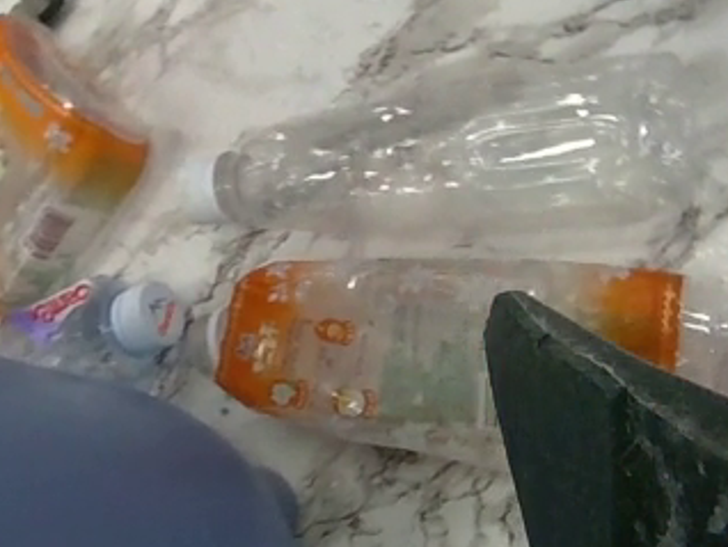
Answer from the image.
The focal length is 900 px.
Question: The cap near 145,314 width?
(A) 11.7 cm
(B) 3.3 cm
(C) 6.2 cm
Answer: B

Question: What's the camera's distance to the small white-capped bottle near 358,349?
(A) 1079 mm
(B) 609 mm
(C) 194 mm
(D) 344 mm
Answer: D

